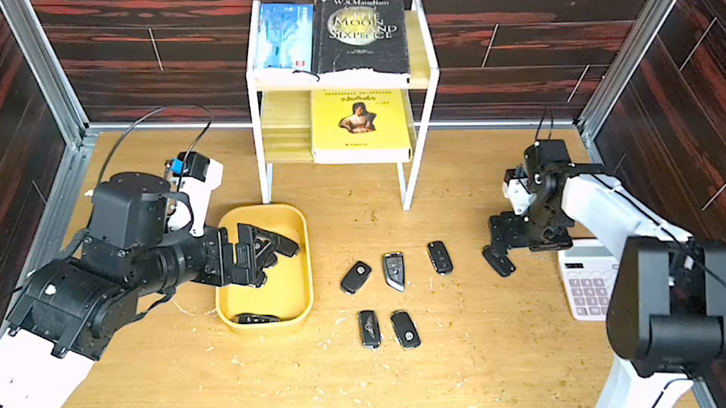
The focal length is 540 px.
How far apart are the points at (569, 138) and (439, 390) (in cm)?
69.5
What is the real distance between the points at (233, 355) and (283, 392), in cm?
10.5
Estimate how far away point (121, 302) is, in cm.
46.8
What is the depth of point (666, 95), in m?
1.01
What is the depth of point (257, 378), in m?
0.88
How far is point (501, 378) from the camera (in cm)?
87.9
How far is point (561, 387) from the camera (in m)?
0.87
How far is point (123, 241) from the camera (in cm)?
48.1
